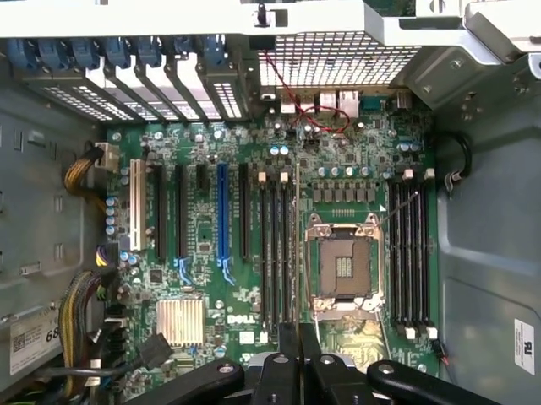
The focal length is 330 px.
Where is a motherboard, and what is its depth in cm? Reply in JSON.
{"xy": [252, 227], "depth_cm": 32.5}
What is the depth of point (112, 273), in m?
0.269
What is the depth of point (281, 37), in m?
0.213
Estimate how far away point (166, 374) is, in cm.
32.2
